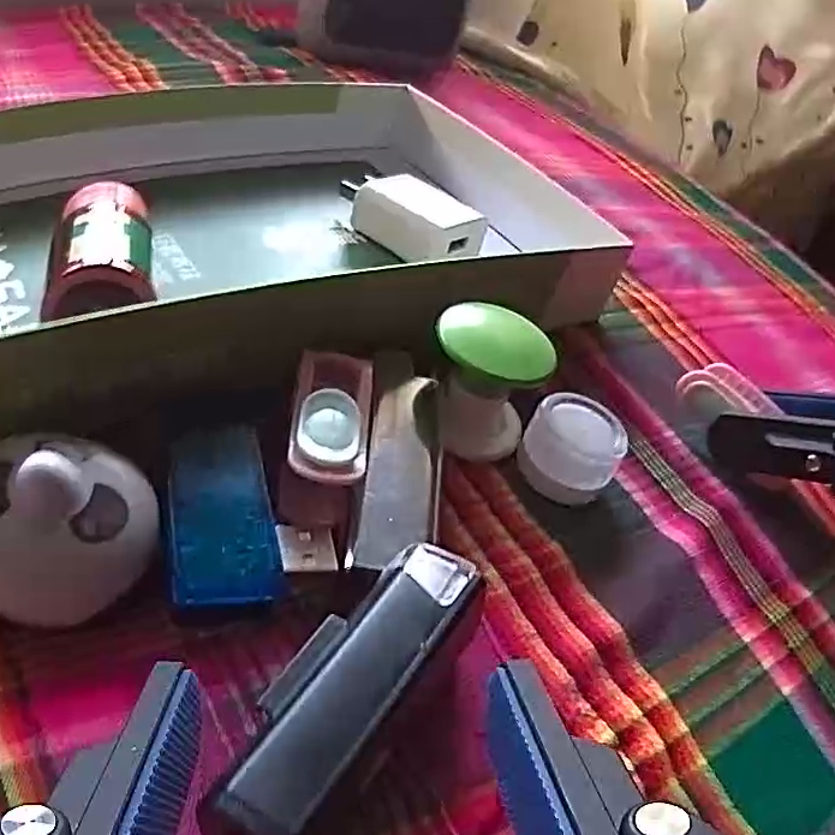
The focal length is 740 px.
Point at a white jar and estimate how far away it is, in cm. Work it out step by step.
Position in the image: (571, 446)
Opposite edges: (525, 427), (615, 472)
Span in the image = sqrt((615 - 525)^2 + (472 - 427)^2) = 101 px
Actual span: about 2.7 cm
Distance from the camera = focal length * actual span / span in the image = 740 * 2.7 / 101 = 19.8 cm
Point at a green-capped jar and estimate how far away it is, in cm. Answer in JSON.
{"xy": [493, 368], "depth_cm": 18.1}
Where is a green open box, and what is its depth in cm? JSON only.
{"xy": [245, 344], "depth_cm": 18.1}
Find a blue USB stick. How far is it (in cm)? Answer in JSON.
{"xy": [221, 531], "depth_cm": 15.1}
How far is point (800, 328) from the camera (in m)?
0.321
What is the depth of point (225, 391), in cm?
18.9
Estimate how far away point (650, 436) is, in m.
0.226
